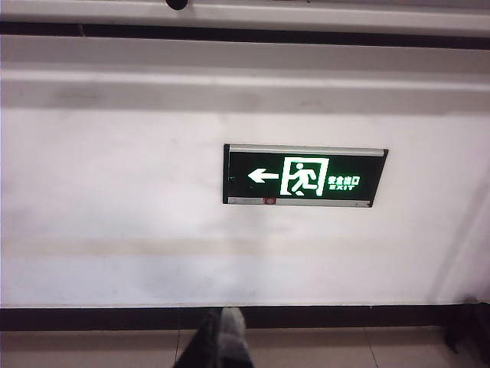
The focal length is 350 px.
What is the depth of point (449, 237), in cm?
93.5
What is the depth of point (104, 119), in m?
0.705
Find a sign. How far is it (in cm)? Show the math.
Location: (293, 175)
Edges: (224, 173), (380, 177)
Size in pixels = √((380 - 224)² + (177 - 173)²) = 156 px
Physical size ≈ 36.4 cm
Depth = focal length · physical size / size in pixels = 350 · 36.4 / 156 = 81.7 cm
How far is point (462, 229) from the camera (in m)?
0.922
